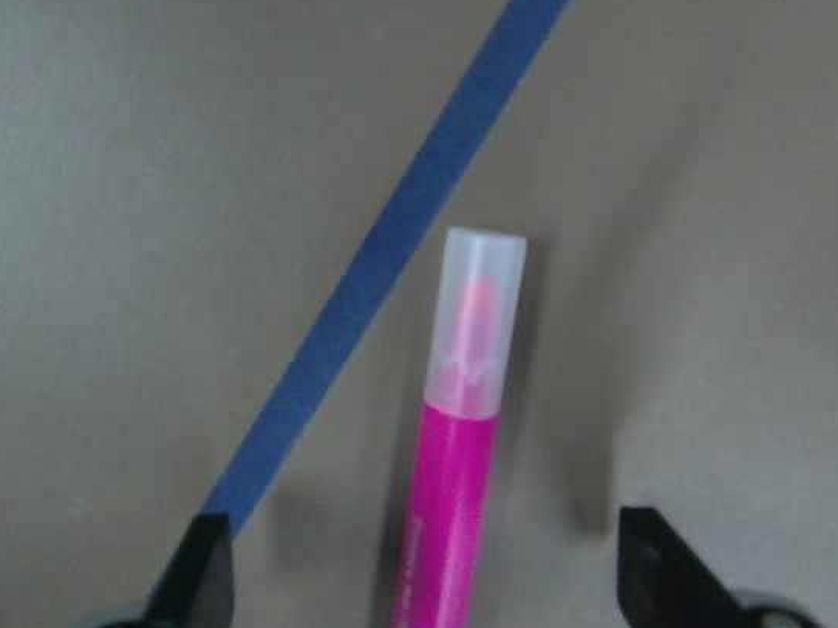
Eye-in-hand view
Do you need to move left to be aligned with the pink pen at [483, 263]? Nope
